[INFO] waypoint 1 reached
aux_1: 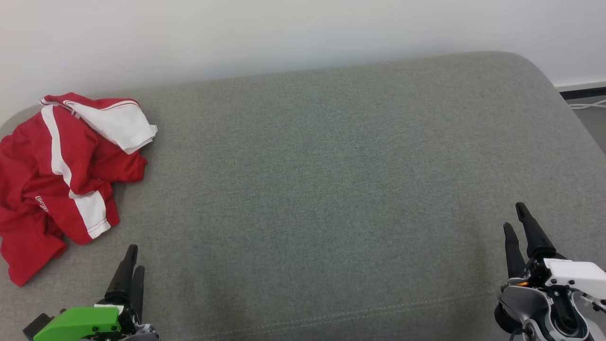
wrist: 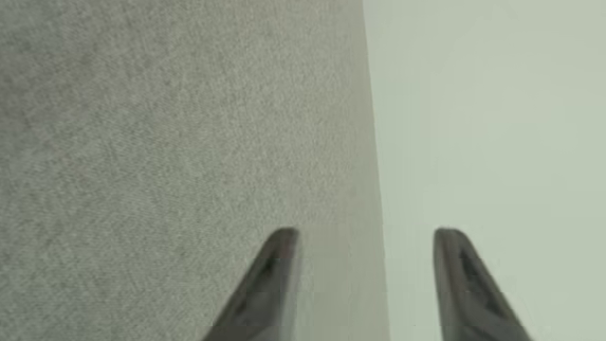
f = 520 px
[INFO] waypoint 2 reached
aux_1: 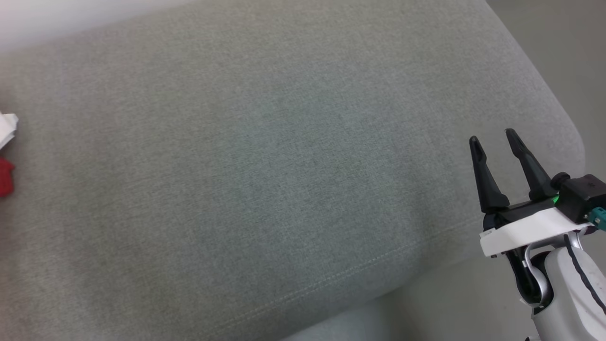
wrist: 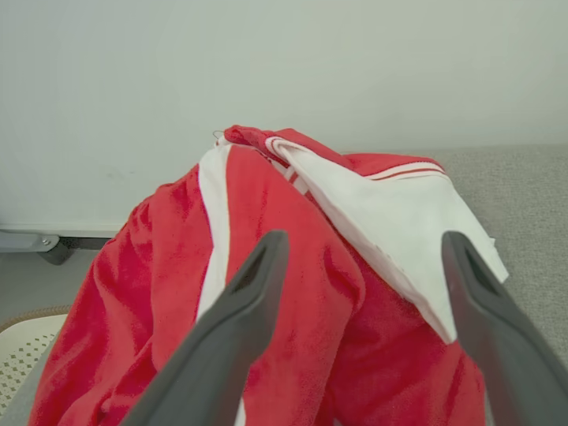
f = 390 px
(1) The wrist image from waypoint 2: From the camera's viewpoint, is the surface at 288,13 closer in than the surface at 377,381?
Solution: No
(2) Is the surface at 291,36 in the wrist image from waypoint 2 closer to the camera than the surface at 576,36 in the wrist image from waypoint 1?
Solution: Yes
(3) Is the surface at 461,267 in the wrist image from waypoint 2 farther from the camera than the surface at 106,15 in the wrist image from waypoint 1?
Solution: No
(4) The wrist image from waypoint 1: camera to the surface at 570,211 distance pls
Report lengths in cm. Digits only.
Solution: 67.9
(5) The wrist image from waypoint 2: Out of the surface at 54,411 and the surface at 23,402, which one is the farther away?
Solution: surface at 23,402
